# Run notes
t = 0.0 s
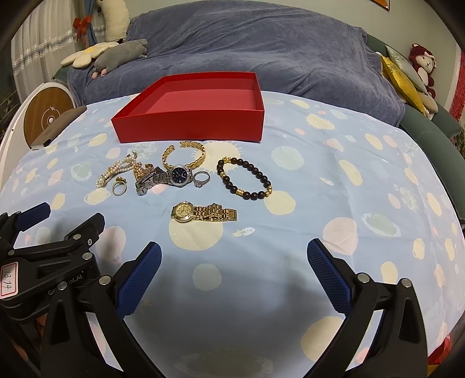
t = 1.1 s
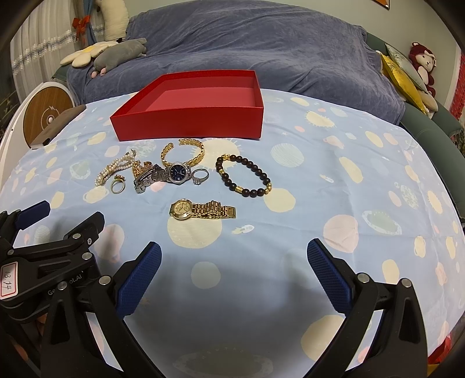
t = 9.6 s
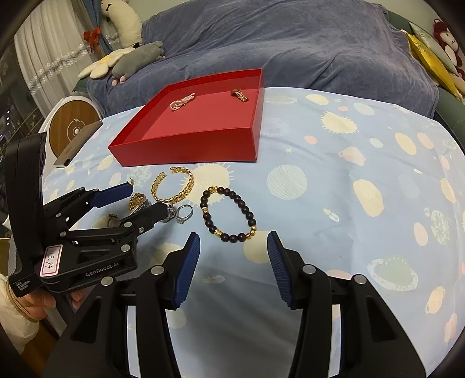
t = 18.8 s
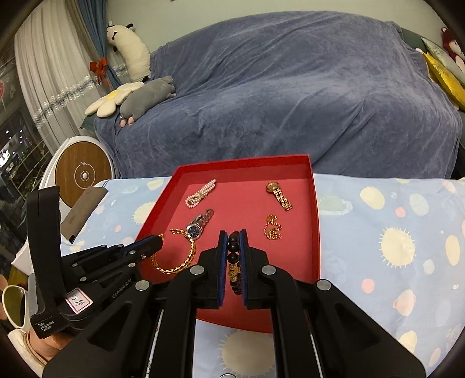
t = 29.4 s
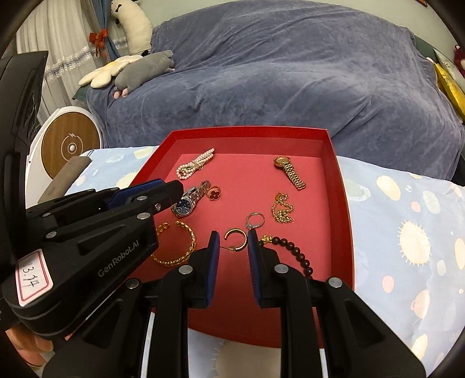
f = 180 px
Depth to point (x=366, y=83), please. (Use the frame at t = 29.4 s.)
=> 19.2 inches
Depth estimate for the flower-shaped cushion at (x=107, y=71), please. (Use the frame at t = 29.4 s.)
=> 31.1 inches
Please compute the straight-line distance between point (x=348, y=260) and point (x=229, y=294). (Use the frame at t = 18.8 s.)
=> 6.0 inches
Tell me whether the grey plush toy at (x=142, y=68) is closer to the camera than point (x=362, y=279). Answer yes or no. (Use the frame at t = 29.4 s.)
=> No
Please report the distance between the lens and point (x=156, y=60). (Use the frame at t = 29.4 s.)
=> 33.7 inches
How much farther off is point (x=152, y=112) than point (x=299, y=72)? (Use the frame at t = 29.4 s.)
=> 7.8 inches
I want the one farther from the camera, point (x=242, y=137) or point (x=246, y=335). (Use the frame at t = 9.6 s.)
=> Point (x=242, y=137)
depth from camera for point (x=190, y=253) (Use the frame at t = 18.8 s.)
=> 9.6 inches
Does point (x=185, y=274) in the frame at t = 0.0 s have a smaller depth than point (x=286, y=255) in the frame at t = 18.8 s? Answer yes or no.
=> Yes
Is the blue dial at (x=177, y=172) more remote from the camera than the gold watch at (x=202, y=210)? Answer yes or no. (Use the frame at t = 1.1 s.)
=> Yes
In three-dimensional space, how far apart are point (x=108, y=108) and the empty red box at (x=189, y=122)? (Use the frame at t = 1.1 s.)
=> 13.1 inches
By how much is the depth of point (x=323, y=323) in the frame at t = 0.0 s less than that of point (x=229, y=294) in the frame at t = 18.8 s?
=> 3.3 inches
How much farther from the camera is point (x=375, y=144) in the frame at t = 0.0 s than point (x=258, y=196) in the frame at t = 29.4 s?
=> 2.6 inches
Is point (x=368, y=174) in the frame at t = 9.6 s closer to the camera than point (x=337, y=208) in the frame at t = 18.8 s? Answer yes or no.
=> Yes
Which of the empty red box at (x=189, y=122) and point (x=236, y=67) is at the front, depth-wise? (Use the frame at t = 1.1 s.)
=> The empty red box at (x=189, y=122)
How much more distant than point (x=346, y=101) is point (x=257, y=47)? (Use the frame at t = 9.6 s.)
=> 15.1 inches
